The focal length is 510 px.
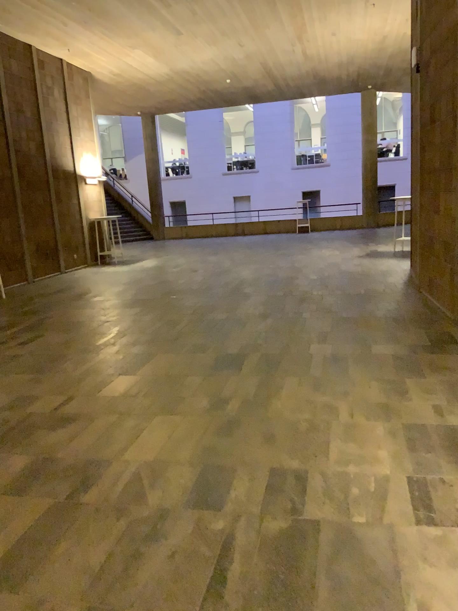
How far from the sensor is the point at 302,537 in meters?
2.12

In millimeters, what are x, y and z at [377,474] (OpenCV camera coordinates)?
(746, 882, 2547)

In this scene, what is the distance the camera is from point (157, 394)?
3859 mm

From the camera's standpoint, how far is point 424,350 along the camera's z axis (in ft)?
14.3

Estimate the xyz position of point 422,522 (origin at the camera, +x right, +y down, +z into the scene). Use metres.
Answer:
(0.83, 0.95, 2.16)

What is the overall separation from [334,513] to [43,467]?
5.29 feet

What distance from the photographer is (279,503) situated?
2.36 meters

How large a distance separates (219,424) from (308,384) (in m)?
0.90

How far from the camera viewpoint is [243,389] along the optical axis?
385 centimetres

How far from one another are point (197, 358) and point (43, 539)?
8.41ft

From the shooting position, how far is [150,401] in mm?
3723

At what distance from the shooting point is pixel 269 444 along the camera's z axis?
2.94 metres

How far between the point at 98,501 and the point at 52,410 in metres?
1.33

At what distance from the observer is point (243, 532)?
2.18 meters

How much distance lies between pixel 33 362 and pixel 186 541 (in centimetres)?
315

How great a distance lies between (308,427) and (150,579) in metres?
1.45

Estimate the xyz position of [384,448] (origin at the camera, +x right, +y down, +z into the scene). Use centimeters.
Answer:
(86, 82, 280)

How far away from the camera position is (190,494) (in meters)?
2.49
